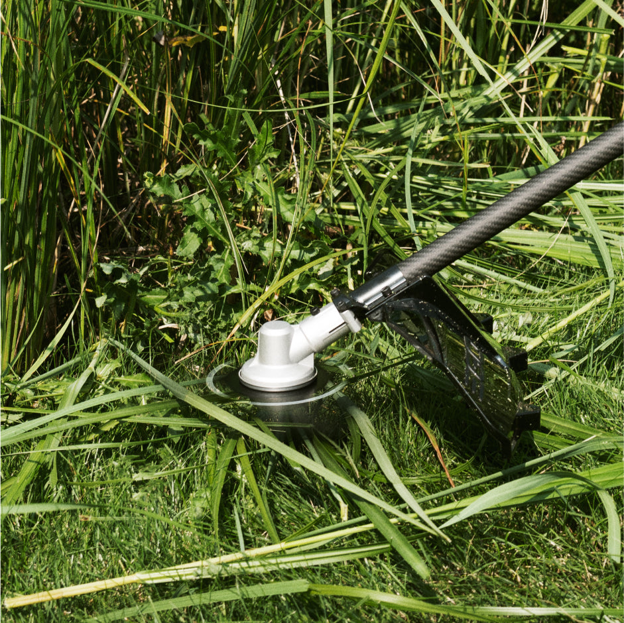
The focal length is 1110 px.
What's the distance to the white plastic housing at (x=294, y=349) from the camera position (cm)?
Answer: 120.1 centimetres.
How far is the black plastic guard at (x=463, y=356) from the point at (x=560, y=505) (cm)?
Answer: 18.8 centimetres.
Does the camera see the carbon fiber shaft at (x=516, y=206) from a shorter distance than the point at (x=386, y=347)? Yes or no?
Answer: Yes.
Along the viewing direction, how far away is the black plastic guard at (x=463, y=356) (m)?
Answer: 1.158 metres.
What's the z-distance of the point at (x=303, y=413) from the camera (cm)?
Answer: 121.2 centimetres.
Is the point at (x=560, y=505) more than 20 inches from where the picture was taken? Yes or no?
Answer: Yes.
